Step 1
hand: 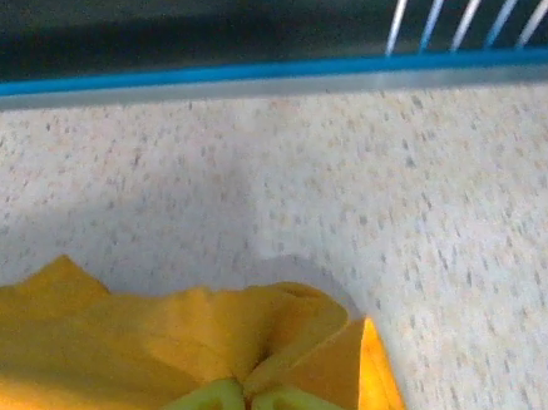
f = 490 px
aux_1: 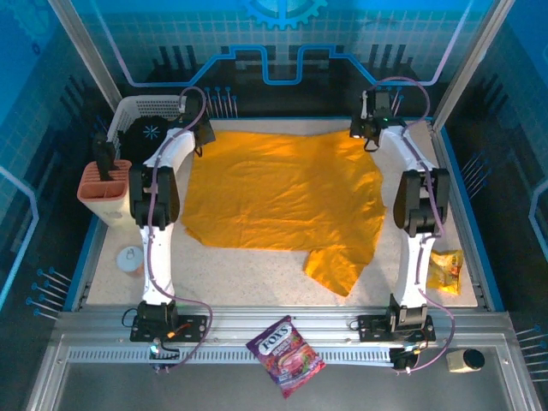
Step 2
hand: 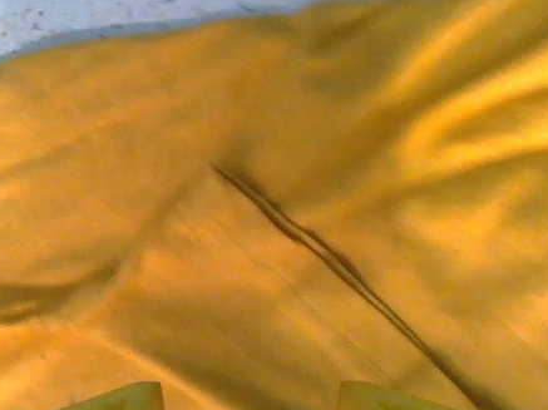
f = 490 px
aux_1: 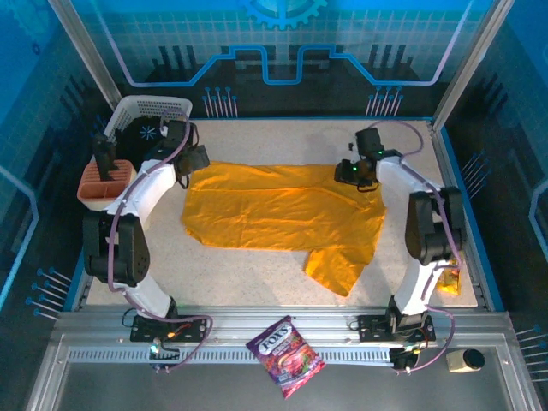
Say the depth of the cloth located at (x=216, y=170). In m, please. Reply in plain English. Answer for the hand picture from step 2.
It's 0.162 metres away.

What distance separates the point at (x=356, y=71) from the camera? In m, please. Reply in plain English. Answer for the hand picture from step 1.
Around 0.278 metres.

